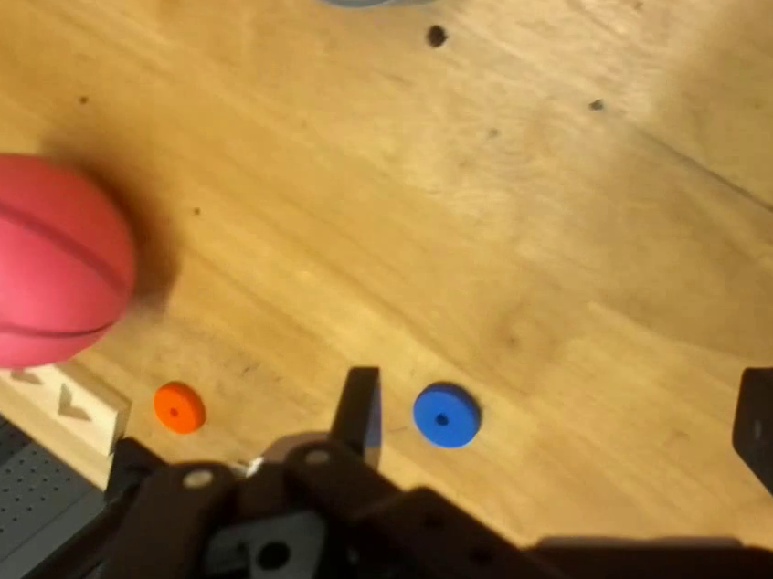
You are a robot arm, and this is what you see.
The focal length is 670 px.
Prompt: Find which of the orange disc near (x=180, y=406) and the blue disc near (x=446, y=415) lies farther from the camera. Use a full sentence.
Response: Measured from the camera, the farther of the orange disc near (x=180, y=406) and the blue disc near (x=446, y=415) is the orange disc.

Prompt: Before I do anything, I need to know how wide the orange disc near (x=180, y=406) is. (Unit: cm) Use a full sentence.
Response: A grasp on the orange disc near (x=180, y=406) requires a jaw opening of about 3.9 cm.

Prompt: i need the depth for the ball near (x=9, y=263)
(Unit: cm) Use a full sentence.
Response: Relative to the camera, the ball near (x=9, y=263) sits at a depth of 32.6 cm.

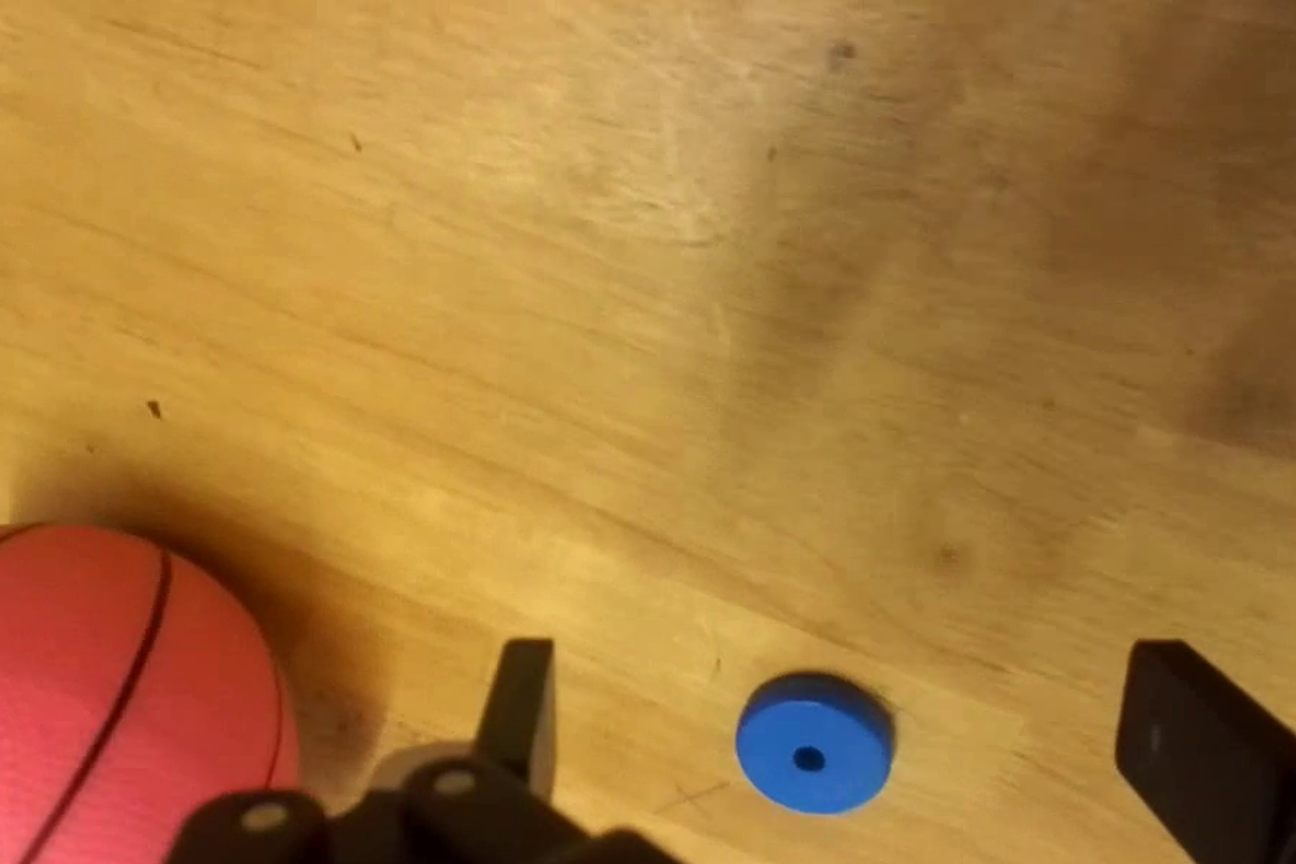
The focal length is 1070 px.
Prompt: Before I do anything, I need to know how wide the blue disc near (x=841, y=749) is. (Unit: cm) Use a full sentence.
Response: A grasp on the blue disc near (x=841, y=749) requires a jaw opening of about 3.8 cm.

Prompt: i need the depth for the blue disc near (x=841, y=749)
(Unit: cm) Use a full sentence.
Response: Relative to the camera, the blue disc near (x=841, y=749) sits at a depth of 26.0 cm.

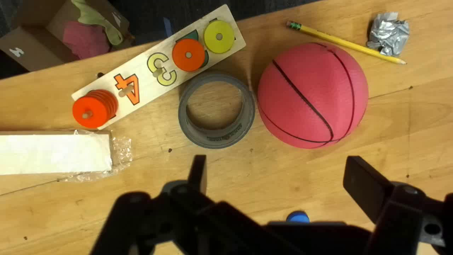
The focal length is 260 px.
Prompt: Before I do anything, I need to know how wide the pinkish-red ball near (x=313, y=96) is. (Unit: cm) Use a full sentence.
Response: A grasp on the pinkish-red ball near (x=313, y=96) requires a jaw opening of about 11.2 cm.

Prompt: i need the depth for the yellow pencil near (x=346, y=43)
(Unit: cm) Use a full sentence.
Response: Relative to the camera, the yellow pencil near (x=346, y=43) sits at a depth of 33.7 cm.

